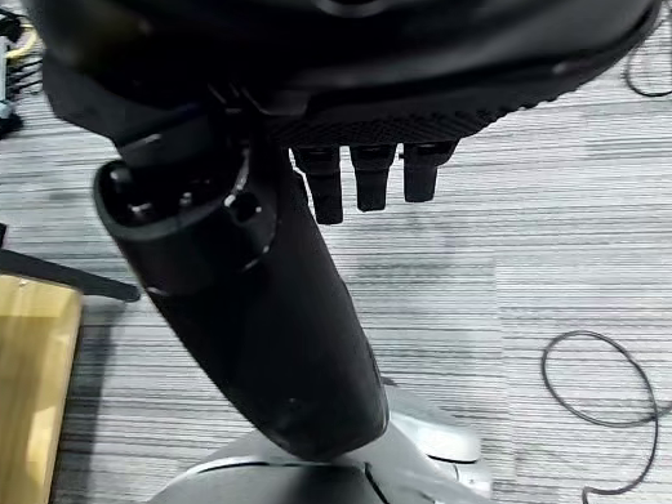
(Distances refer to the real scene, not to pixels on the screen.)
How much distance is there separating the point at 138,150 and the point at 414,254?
1.846 ft

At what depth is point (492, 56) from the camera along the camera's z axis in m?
0.053

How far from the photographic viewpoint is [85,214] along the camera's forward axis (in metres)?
0.715

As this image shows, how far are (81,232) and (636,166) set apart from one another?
3.047ft

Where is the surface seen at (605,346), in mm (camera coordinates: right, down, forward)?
(360, 126, 529)

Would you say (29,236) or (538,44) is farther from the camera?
(29,236)

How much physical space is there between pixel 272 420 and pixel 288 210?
5.2 cm

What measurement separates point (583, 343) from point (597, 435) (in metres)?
0.113

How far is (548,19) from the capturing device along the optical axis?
0.050 m

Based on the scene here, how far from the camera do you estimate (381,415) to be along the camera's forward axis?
117 mm

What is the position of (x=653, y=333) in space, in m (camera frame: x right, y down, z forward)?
(0.422, 0.108, 0.526)

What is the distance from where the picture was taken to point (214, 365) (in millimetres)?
76

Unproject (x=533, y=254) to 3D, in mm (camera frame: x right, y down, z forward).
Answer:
(290, 3, 578)

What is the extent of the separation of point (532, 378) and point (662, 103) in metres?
0.484

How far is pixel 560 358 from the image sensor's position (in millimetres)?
532

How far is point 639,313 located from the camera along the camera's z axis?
1.756ft

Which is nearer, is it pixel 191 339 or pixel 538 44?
pixel 538 44

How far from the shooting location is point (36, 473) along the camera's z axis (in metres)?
0.507

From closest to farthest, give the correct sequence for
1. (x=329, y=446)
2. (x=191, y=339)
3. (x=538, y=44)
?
(x=538, y=44)
(x=191, y=339)
(x=329, y=446)

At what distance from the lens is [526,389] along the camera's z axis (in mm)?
527

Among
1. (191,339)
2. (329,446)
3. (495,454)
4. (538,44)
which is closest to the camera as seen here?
(538,44)

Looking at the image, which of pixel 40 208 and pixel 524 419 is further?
pixel 40 208

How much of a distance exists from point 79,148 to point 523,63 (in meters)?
0.903
